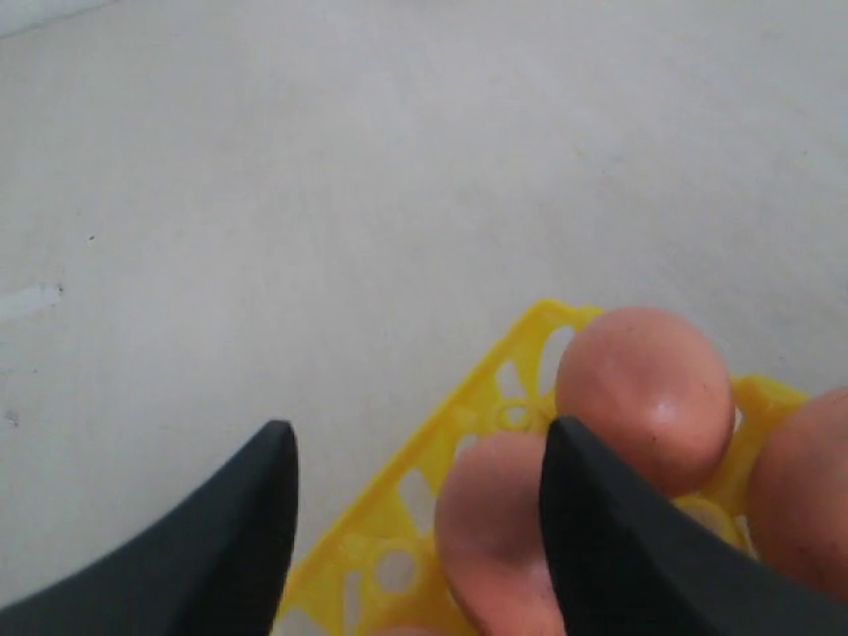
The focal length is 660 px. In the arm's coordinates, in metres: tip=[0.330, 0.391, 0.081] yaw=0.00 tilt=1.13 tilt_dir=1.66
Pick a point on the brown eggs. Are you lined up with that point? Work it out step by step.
Brown eggs: at (493, 531)
Going straight down, the gripper lands at: (434, 545)
Error right in the picture: about 0.013 m
Error up in the picture: about 0.001 m
Picture right, in the arm's axes = (cos(yaw), sin(yaw)) = (cos(0.00), sin(0.00)) = (1.000, 0.000)
Picture up, in the arm's axes = (-sin(yaw), cos(yaw)) = (0.000, 1.000)
Move = error right * picture right + error up * picture up = 0.013 * (1.000, 0.000) + 0.001 * (0.000, 1.000) = (0.013, 0.001) m
Goal = tip + move = (0.330, 0.391) + (0.013, 0.001) = (0.343, 0.392) m
Distance to move = sqrt(0.013^2 + 0.001^2) = 0.013 m
Lined up (within 0.02 m)? 0.013 < 0.02, so yes
